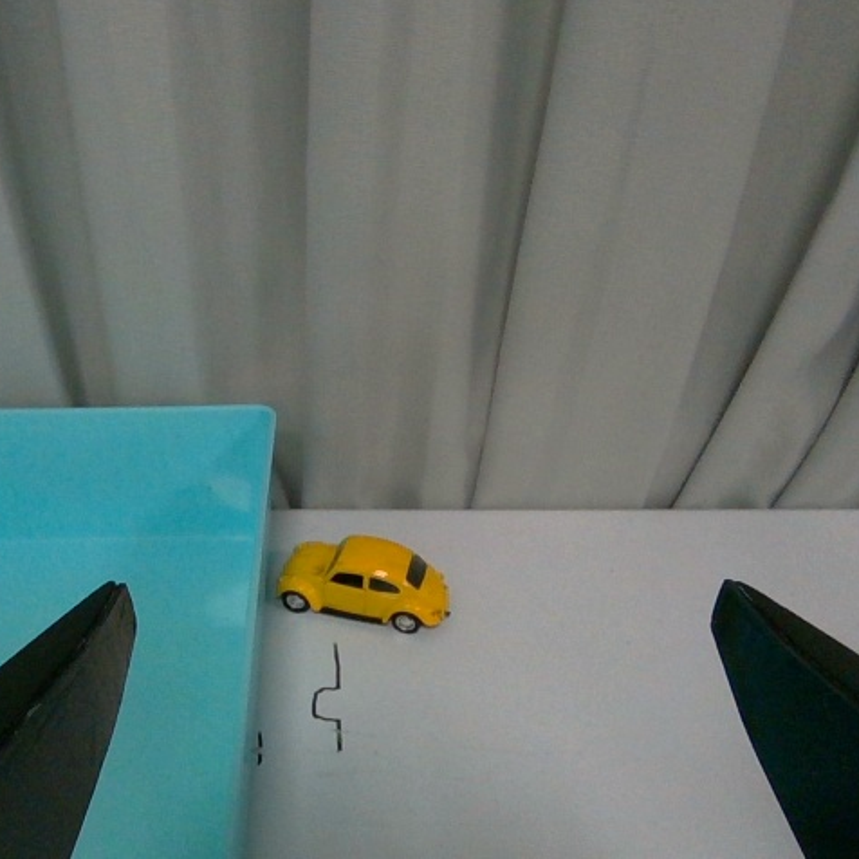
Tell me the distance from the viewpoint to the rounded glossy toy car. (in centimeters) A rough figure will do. About 42 cm
